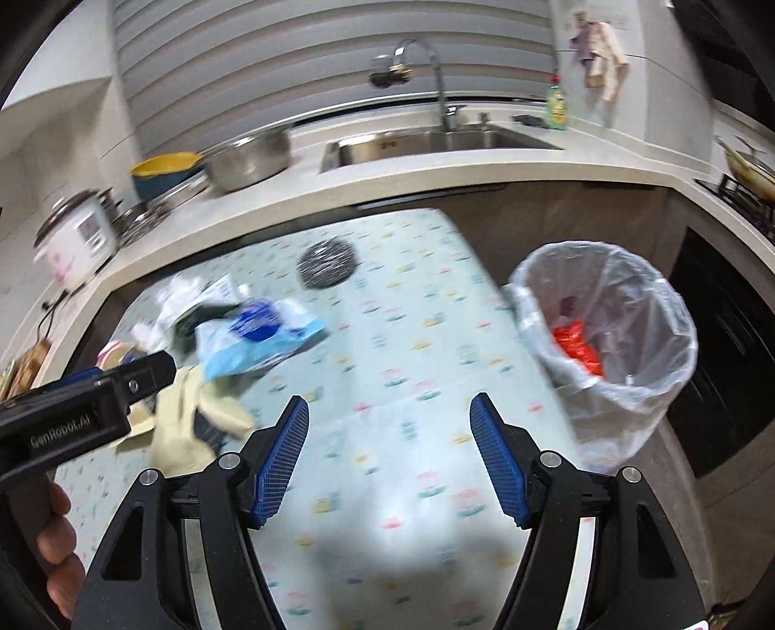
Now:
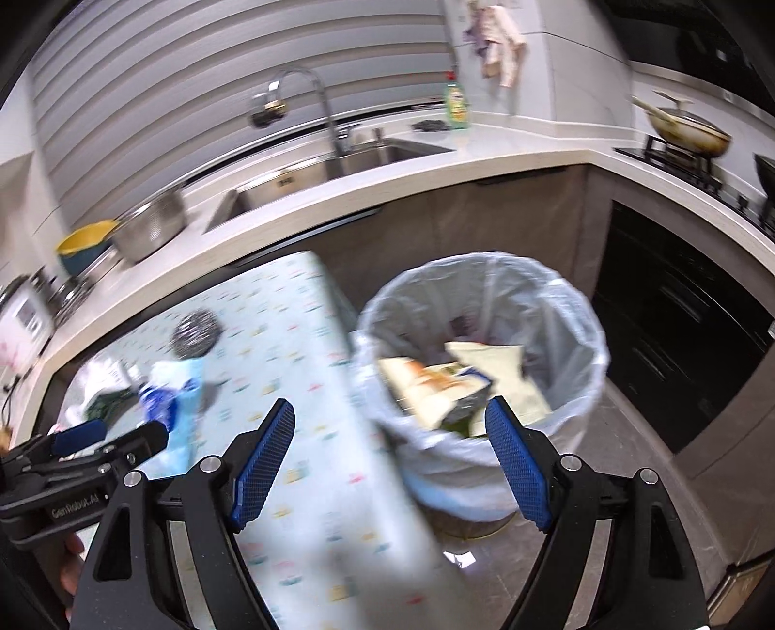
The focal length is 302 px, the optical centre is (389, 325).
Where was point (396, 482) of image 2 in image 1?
[564, 414]
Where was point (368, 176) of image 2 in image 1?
[494, 154]
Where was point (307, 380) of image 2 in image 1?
[473, 318]
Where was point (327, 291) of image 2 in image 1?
[469, 247]
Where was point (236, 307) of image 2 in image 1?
[370, 245]
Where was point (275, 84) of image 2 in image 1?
[400, 49]
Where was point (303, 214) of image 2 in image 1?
[438, 174]
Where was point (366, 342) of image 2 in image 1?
[528, 294]
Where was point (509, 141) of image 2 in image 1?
[607, 152]
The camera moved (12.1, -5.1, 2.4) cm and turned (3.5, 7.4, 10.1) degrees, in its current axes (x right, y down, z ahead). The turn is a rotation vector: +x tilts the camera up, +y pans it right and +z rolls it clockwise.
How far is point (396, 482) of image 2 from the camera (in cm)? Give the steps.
Match in image 1: (564, 414)
Lens distortion: too large to triangulate
Depth by eye: about 19.5 cm
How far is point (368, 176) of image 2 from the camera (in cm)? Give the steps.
Match in image 1: (494, 154)
Lens distortion: too large to triangulate
Depth by eye: about 51.6 cm
